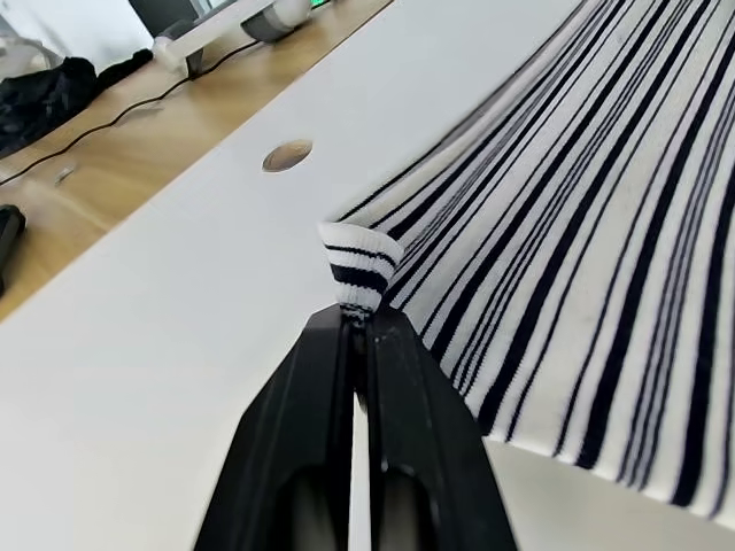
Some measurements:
> How far is the cloth at x=357, y=276 from me, looking through this camera (inches)? A rough figure will do. Number only.
4
> Of the spot at pixel x=618, y=48 and the spot at pixel x=286, y=162, which is a longer way from the camera?
spot at pixel x=286, y=162
> Is the spot at pixel x=666, y=16 out past 4 inches from the camera? Return a boolean.
true
> The spot at pixel x=358, y=296 and the spot at pixel x=69, y=188: which of them is farther from the lens?
spot at pixel x=69, y=188
